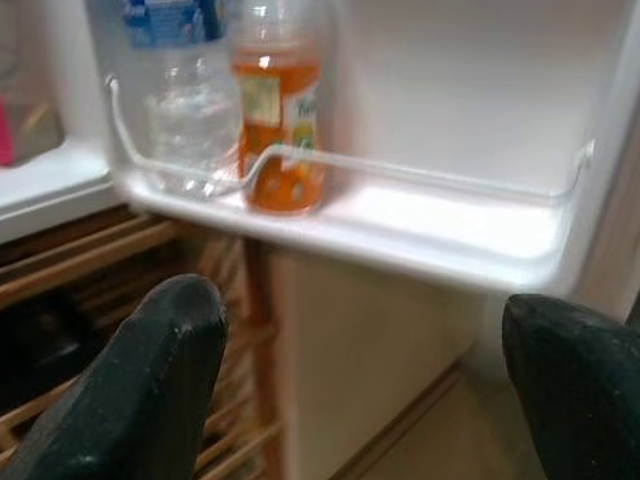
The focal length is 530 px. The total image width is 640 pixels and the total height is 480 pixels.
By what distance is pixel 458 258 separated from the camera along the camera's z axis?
30.3cm

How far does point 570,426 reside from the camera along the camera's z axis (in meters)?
0.07

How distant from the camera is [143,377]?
0.208ft

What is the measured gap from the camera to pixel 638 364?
0.220 feet

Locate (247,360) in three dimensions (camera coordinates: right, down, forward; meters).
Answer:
(-0.093, 0.157, 0.687)

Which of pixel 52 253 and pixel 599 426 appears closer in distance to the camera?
pixel 599 426

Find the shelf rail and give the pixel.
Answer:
[427,180]

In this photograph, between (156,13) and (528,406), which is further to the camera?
(156,13)

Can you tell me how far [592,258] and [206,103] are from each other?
23.8 cm

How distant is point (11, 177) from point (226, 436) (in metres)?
0.46

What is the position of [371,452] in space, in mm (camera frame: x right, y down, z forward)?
(91, 376, 928)

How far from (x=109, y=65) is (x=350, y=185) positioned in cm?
17.1

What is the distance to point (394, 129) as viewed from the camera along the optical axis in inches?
13.10

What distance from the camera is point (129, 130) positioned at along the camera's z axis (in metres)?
0.36

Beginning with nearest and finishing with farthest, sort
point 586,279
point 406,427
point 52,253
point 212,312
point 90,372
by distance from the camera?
point 90,372 → point 212,312 → point 586,279 → point 52,253 → point 406,427

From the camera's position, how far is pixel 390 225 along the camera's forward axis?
1.078 ft

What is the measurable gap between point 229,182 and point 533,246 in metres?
0.19

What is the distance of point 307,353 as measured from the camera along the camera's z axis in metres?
0.68
